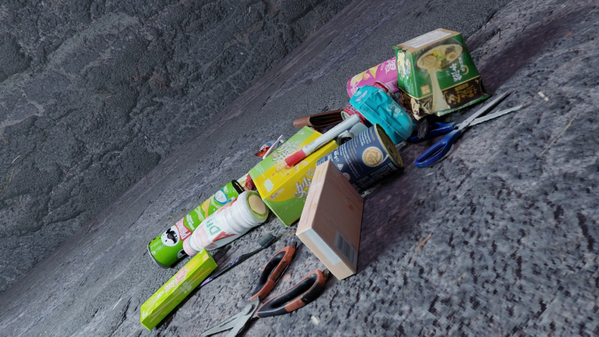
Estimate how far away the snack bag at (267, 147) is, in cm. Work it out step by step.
Endpoints: (256, 156), (280, 141)
True span ≈ 6.9 cm
Span in pixels = √((280 − 256)² + (156 − 141)²) = 28 px
Focal length ≈ 430 px
Distance from the camera = focal length × true span ÷ span in pixels = 430 × 6.9 ÷ 28 = 106.0 cm
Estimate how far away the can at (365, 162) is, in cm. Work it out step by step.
Endpoints: (317, 166), (381, 126)
True span ≈ 11.4 cm
Span in pixels = √((381 − 317)² + (166 − 126)²) = 75 px
Distance from the camera = focal length × true span ÷ span in pixels = 430 × 11.4 ÷ 75 = 65.4 cm
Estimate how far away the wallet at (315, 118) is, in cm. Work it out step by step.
Endpoints: (293, 125), (341, 116)
True span ≈ 10.6 cm
Span in pixels = √((341 − 293)² + (125 − 116)²) = 49 px
Distance from the camera = focal length × true span ÷ span in pixels = 430 × 10.6 ÷ 49 = 93.0 cm
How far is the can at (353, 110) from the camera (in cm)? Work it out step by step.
Endpoints: (379, 80), (344, 119)
True span ≈ 10.0 cm
Span in pixels = √((379 − 344)² + (119 − 80)²) = 52 px
Distance from the camera = focal length × true span ÷ span in pixels = 430 × 10.0 ÷ 52 = 82.7 cm
